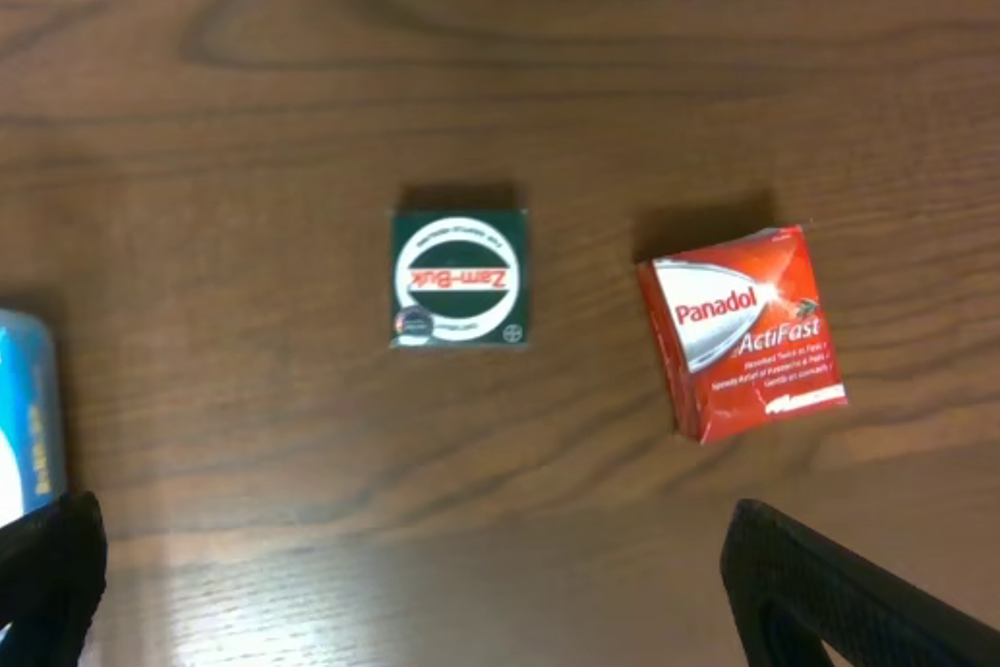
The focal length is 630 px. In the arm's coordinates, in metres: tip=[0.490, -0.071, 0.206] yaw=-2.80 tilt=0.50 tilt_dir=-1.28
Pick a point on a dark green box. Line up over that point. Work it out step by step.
Dark green box: pixel (459, 250)
Spot straight below the gripper: (403, 417)
Offset right in the image ≈ 0.025 m
Offset up in the image ≈ 0.078 m
Image right, in the arm's axes = (cos(yaw), sin(yaw)) = (cos(-2.80), sin(-2.80)) = (-0.942, -0.335)
Image up, in the arm's axes = (-sin(yaw), cos(yaw)) = (0.335, -0.942)
Move = offset right × image right + offset up × image up = 0.025 × (-0.942, -0.335) + 0.078 × (0.335, -0.942) = (0.003, -0.082) m
Target = tip + move = (0.490, -0.071) + (0.003, -0.082) = (0.493, -0.153) m
Length of the move = √(0.003² + (-0.082)²) = 0.082 m
Lined up before the move (within 0.02 m)? 0.082 ≥ 0.02, so no
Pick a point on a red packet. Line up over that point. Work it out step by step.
Red packet: pixel (734, 302)
Spot straight below the gripper: (403, 417)
Offset right in the image ≈ 0.148 m
Offset up in the image ≈ 0.055 m
Image right, in the arm's axes = (cos(yaw), sin(yaw)) = (cos(-2.80), sin(-2.80)) = (-0.942, -0.335)
Image up, in the arm's axes = (-sin(yaw), cos(yaw)) = (0.335, -0.942)
Move = offset right × image right + offset up × image up = 0.148 × (-0.942, -0.335) + 0.055 × (0.335, -0.942) = (-0.121, -0.101) m
Target = tip + move = (0.490, -0.071) + (-0.121, -0.101) = (0.369, -0.172) m
Length of the move = √((-0.121)² + (-0.101)²) = 0.158 m
Lined up before the move (within 0.02 m)? 0.158 ≥ 0.02, so no
